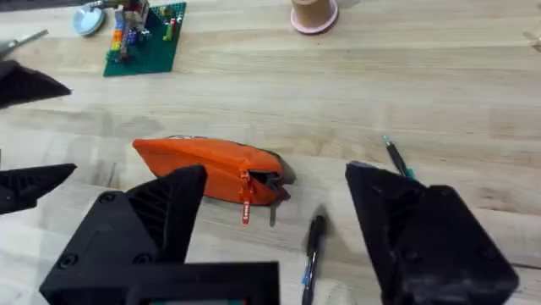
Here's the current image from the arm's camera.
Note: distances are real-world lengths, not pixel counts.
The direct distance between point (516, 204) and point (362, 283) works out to 20 centimetres.
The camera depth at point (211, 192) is 44 centimetres.
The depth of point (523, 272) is 34 centimetres.
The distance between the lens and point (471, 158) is 39 centimetres.
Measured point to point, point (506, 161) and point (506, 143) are 2 centimetres apart.
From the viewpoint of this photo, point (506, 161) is 38 centimetres away.
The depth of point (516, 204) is 36 centimetres.
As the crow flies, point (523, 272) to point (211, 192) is 39 centimetres.
